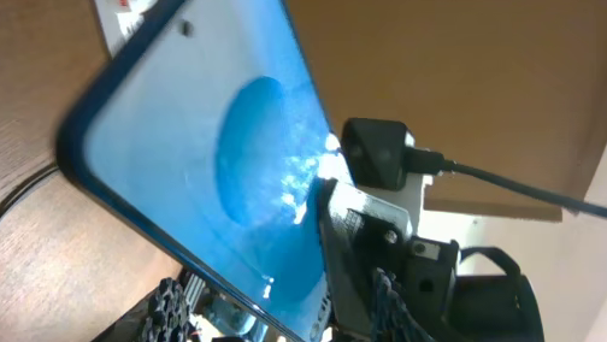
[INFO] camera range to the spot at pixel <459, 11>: 0.734 meters
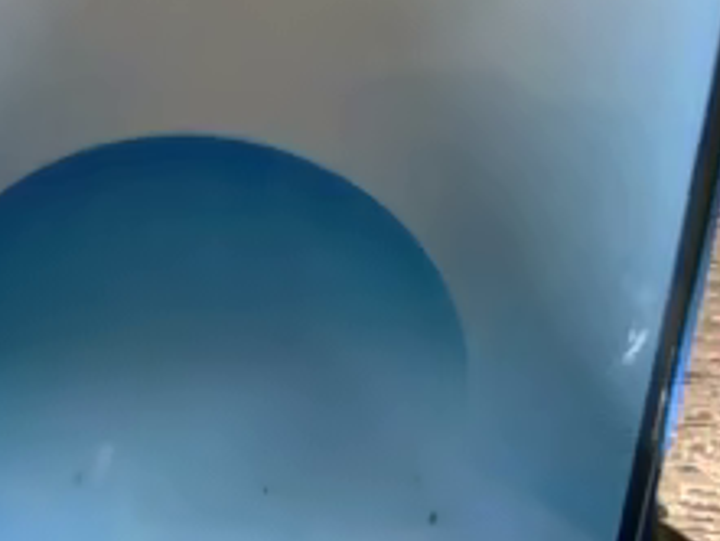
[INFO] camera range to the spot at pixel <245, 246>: 0.071 meters
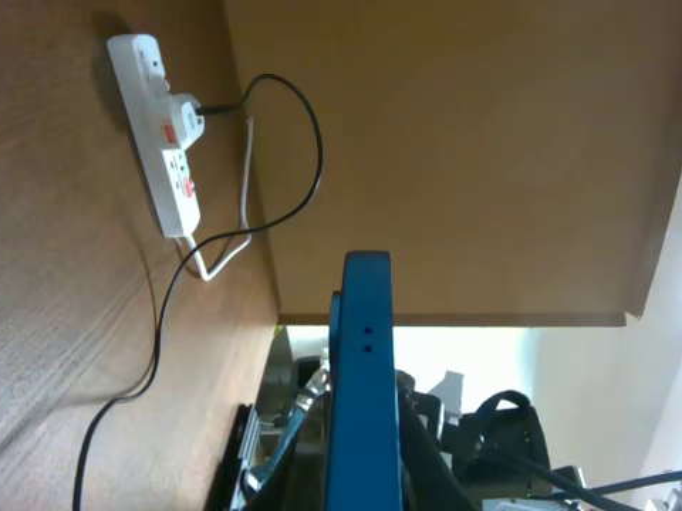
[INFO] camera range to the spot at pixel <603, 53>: 0.732 meters
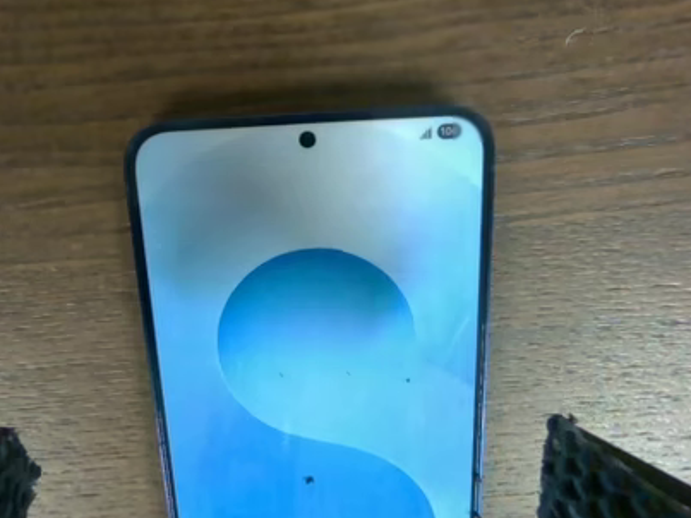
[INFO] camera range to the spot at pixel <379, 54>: 0.119 meters
